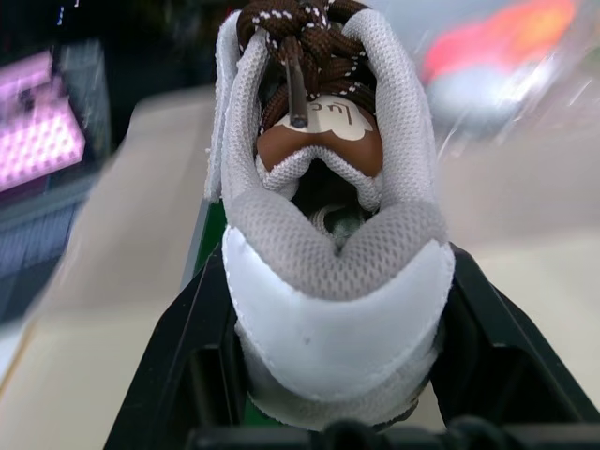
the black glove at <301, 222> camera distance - Not visible.
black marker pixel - Not in this picture.
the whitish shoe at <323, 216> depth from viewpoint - 8.8 centimetres.
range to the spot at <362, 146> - 7.9 centimetres.
